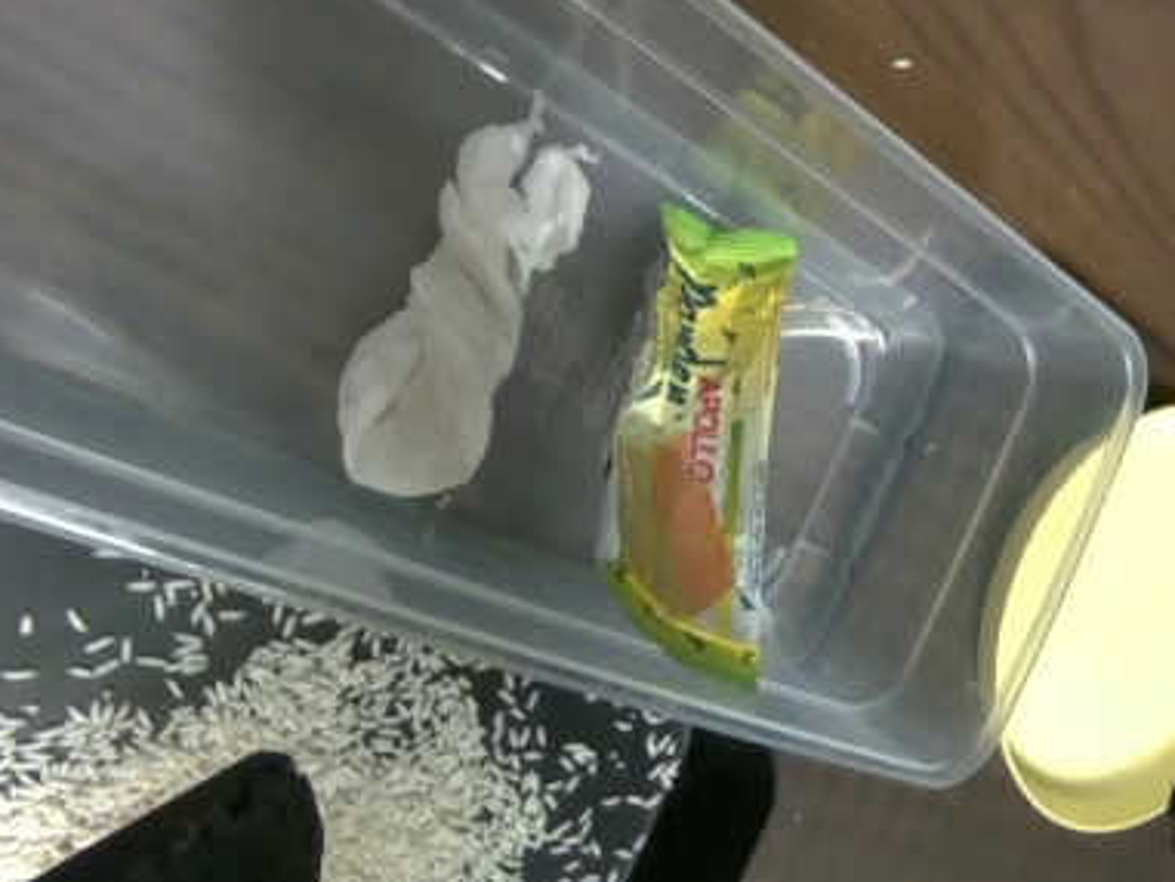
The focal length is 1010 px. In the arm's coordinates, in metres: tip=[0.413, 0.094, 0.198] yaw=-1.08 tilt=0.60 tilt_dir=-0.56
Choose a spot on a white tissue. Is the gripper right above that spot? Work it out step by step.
White tissue: at (427, 371)
Where the gripper would land: (366, 477)
Offset right in the image ~ 0.015 m
Offset up in the image ~ 0.025 m
Image right, in the arm's axes = (cos(yaw), sin(yaw)) = (cos(-1.08), sin(-1.08)) = (0.471, -0.882)
Image up, in the arm's axes = (-sin(yaw), cos(yaw)) = (0.882, 0.471)
Move = offset right * image right + offset up * image up = 0.015 * (0.471, -0.882) + 0.025 * (0.882, 0.471) = (0.029, -0.001) m
Target = tip + move = (0.413, 0.094) + (0.029, -0.001) = (0.442, 0.093) m
Length of the move = sqrt(0.029**2 + (-0.001)**2) = 0.029 m
Lined up (within 0.02 m)? 0.029 >= 0.02, so no
